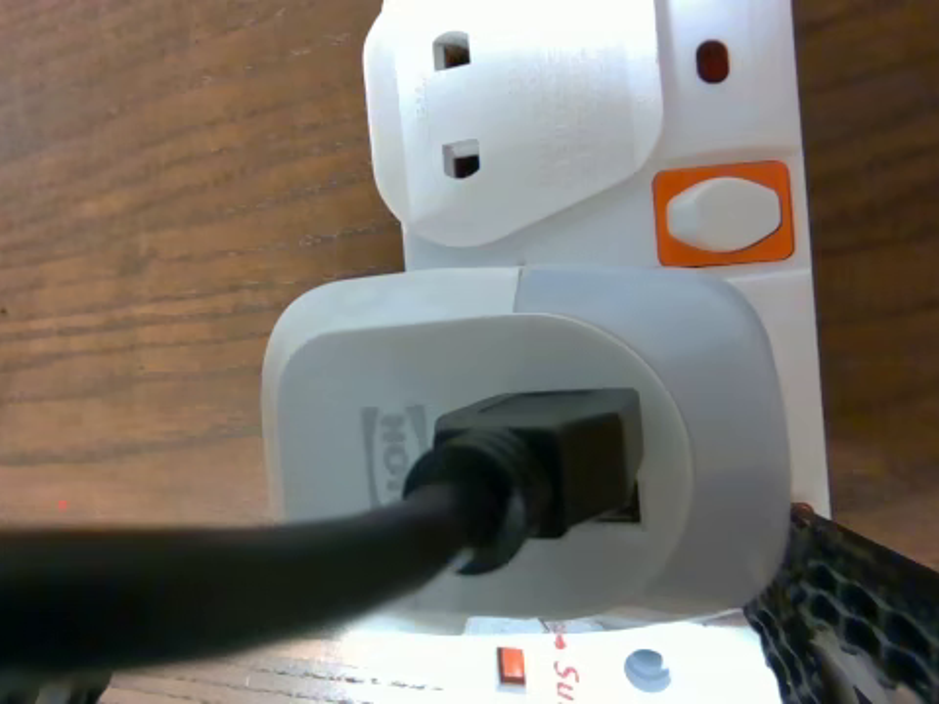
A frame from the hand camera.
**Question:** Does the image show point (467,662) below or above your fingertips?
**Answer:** below

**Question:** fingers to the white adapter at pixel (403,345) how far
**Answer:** 39 millimeters

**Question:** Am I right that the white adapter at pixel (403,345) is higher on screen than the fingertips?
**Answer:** yes

